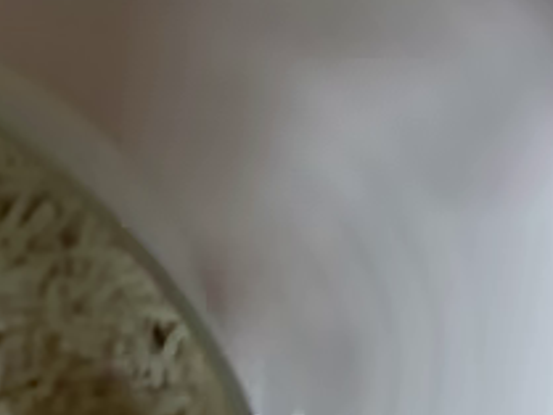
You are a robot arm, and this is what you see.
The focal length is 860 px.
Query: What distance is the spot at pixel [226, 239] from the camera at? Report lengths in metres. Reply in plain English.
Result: From where the picture was taken, the spot at pixel [226, 239] is about 0.123 metres away.
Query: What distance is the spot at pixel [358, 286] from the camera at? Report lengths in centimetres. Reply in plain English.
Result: Seen from the camera, the spot at pixel [358, 286] lies at a depth of 12.5 centimetres.
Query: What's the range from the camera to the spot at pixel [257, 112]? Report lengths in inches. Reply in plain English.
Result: The distance between the lens and the spot at pixel [257, 112] is 4.6 inches.
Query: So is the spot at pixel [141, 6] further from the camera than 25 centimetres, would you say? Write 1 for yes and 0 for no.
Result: 0
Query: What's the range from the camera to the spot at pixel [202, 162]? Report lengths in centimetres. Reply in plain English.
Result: In this image, the depth of the spot at pixel [202, 162] is roughly 11.9 centimetres.
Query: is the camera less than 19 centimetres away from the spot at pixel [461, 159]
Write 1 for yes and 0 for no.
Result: 1
